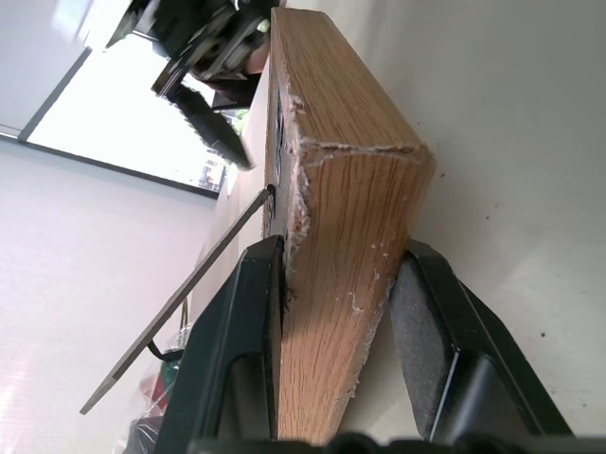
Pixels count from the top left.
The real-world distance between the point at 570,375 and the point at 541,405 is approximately 1.9 cm.
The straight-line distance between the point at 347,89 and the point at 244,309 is 6.3 cm.
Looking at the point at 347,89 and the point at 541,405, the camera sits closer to the point at 541,405.
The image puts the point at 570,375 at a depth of 7.3 cm.
